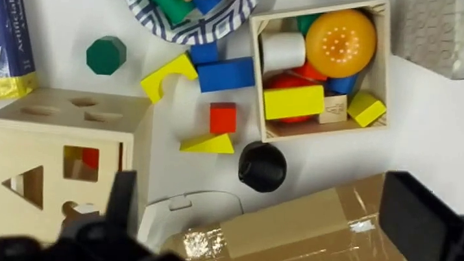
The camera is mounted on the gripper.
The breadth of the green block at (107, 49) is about 0.044 metres.
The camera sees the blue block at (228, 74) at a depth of 0.513 metres.
